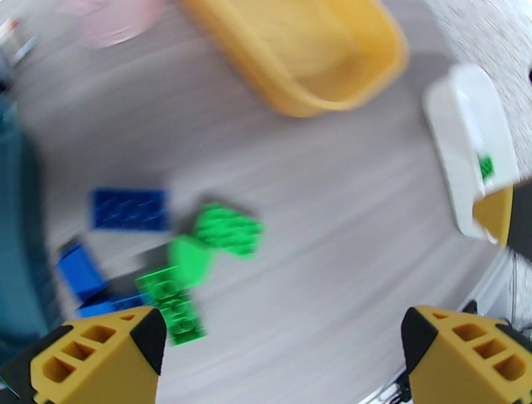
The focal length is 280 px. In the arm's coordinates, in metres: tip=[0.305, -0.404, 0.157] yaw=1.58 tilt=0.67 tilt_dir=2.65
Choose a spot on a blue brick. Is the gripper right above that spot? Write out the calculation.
Blue brick: pixel (119, 209)
Spot straight below the gripper: (214, 270)
Gap right in the picture ≈ -0.076 m
Gap up in the picture ≈ 0.047 m
Picture right, in the arm's axes = (cos(yaw), sin(yaw)) = (cos(1.58), sin(1.58)) = (-0.009, 1.000)
Picture up, in the arm's axes = (-sin(yaw), cos(yaw)) = (-1.000, -0.009)
Move = gap right · picture right + gap up · picture up = -0.076 · (-0.009, 1.000) + 0.047 · (-1.000, -0.009) = (-0.046, -0.076) m
Target = tip + move = (0.305, -0.404) + (-0.046, -0.076) = (0.259, -0.480) m
Length of the move = √((-0.046)² + (-0.076)²) = 0.089 m
Lined up (within 0.02 m)? 0.089 ≥ 0.02, so no
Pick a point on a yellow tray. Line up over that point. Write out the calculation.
Yellow tray: pixel (316, 56)
Spot straight below the gripper: (214, 270)
Gap right in the picture ≈ 0.096 m
Gap up in the picture ≈ 0.212 m
Picture right, in the arm's axes = (cos(yaw), sin(yaw)) = (cos(1.58), sin(1.58)) = (-0.009, 1.000)
Picture up, in the arm's axes = (-sin(yaw), cos(yaw)) = (-1.000, -0.009)
Move = gap right · picture right + gap up · picture up = 0.096 · (-0.009, 1.000) + 0.212 · (-1.000, -0.009) = (-0.213, 0.094) m
Target = tip + move = (0.305, -0.404) + (-0.213, 0.094) = (0.092, -0.310) m
Length of the move = √((-0.213)² + 0.094²) = 0.233 m
Lined up to begin with (within 0.02 m)? 0.233 ≥ 0.02, so no
